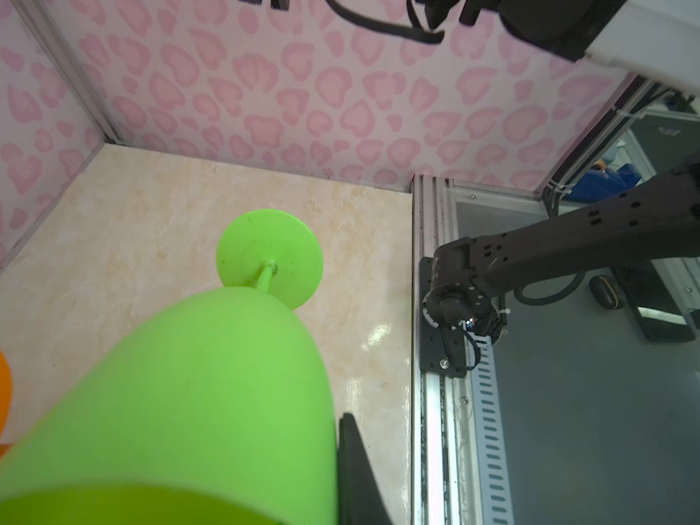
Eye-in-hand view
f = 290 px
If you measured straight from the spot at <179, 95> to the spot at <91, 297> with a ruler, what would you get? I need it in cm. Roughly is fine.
Close to 41 centimeters.

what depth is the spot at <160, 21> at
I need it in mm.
494 millimeters, roughly.

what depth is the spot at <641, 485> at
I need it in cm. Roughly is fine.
Maybe 43 centimeters.

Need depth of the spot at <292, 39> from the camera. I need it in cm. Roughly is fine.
Looks like 50 centimeters.

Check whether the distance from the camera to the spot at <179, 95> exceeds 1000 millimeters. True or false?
false

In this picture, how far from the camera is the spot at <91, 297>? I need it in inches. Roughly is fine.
The spot at <91, 297> sits about 18 inches away.

